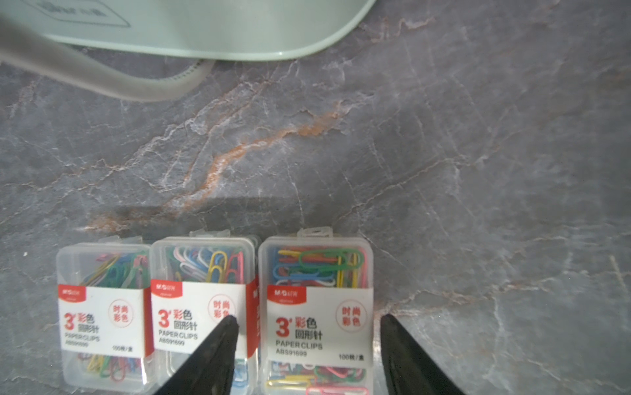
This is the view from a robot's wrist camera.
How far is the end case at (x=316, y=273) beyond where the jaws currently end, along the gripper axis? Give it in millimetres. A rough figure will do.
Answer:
10 millimetres
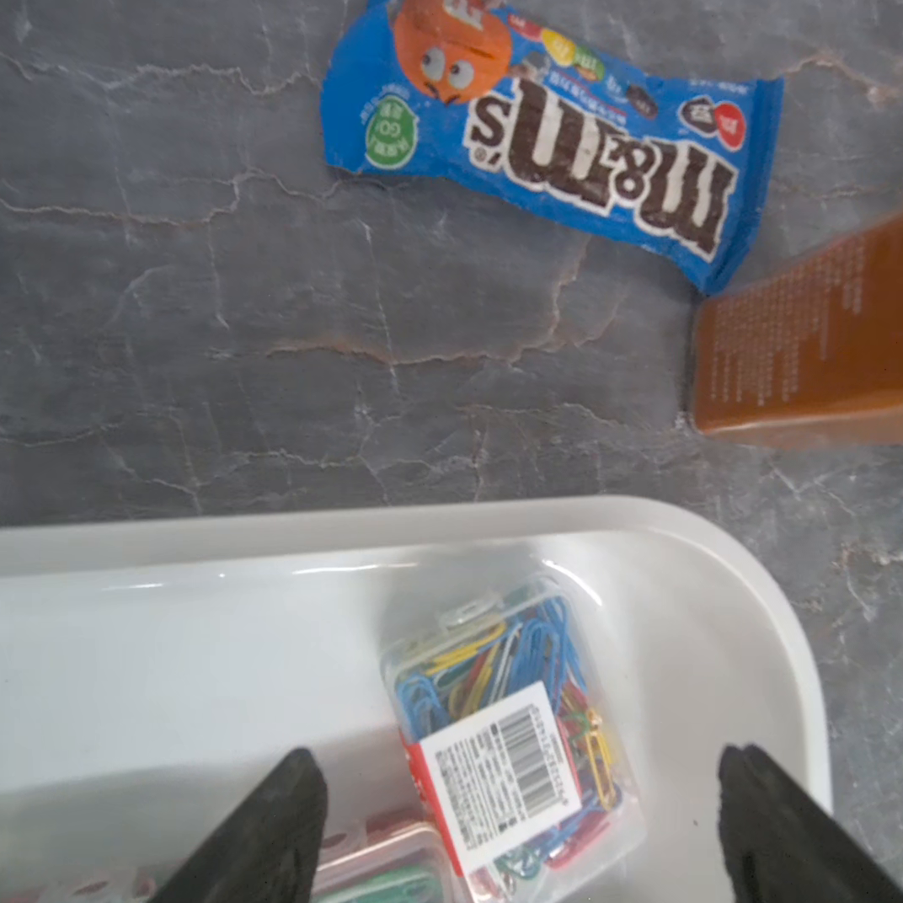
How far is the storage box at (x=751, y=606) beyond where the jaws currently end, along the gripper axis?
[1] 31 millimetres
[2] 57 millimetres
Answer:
[1]
